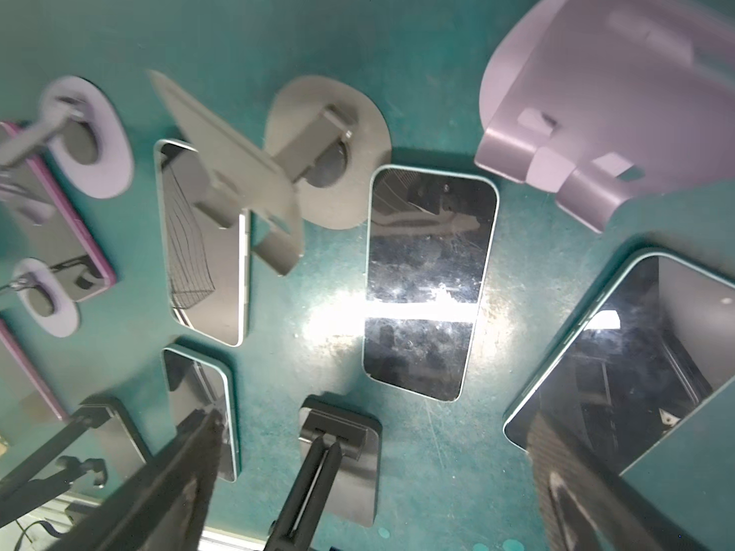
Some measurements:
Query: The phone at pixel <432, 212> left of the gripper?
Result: Nope
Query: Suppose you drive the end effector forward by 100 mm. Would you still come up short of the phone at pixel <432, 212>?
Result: Yep
